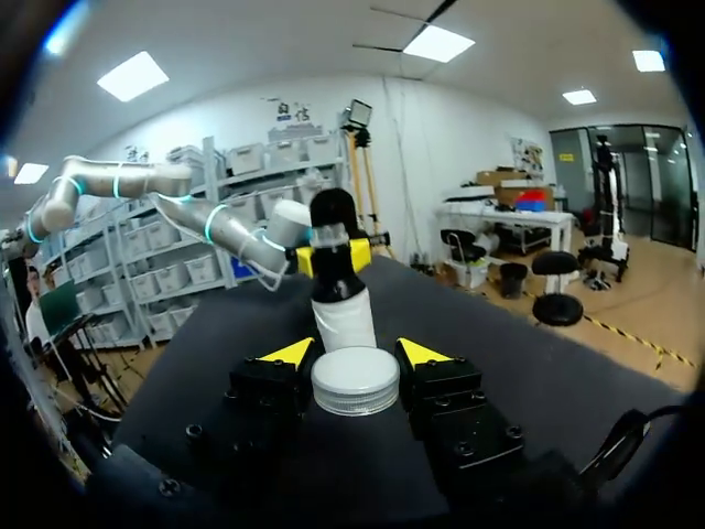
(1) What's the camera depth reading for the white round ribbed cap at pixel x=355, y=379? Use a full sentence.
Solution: The distance between the camera and the white round ribbed cap at pixel x=355, y=379 comes out to 0.3 feet.
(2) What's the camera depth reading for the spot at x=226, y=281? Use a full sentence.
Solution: The distance between the camera and the spot at x=226, y=281 comes out to 5.7 feet.
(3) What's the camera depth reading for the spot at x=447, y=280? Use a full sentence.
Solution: The distance between the camera and the spot at x=447, y=280 comes out to 7.1 feet.
